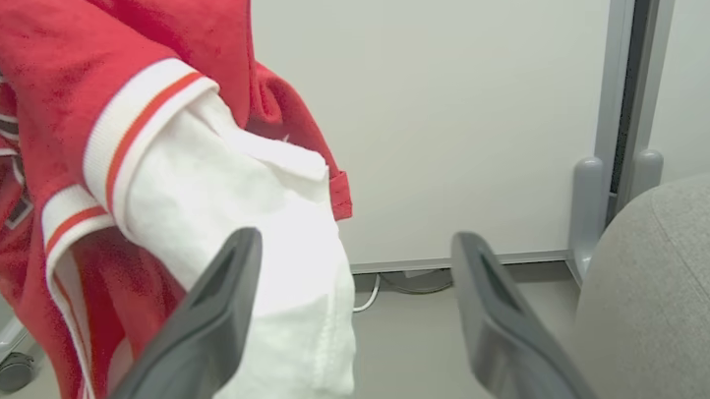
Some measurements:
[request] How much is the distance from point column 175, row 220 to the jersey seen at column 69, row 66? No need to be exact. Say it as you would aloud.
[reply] Five centimetres.
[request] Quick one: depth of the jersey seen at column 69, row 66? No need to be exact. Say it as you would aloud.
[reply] Thirteen centimetres.
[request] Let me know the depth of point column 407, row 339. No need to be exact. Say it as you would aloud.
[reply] Seventy-five centimetres.
